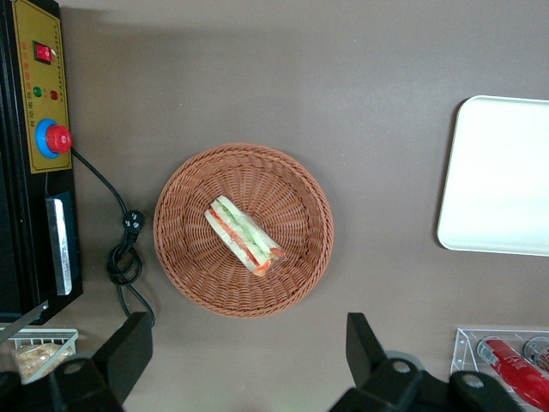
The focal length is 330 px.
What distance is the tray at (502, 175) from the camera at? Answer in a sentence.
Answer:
The tray at (502, 175) appears at a camera distance of 57.3 centimeters.
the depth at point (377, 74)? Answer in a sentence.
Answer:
Looking through the camera, point (377, 74) is about 54.3 centimeters away.
